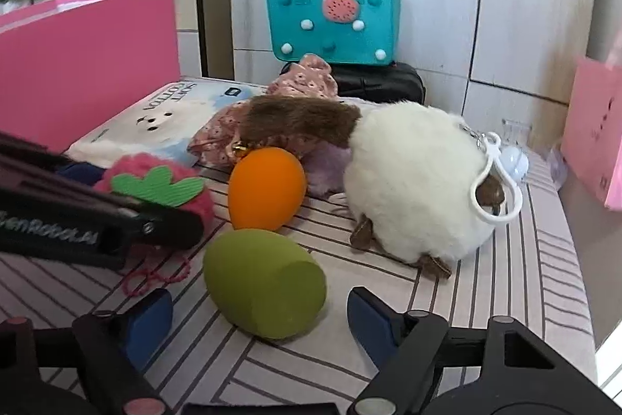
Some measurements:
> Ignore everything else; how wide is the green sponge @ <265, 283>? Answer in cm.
Something like 4.9 cm.
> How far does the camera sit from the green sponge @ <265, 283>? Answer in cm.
About 12.6 cm from the camera.
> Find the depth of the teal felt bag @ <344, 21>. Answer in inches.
It's 31.4 in away.
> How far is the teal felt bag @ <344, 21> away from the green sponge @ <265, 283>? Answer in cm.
I'd say 82.9 cm.
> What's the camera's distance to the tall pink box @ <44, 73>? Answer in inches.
Looks like 9.7 in.
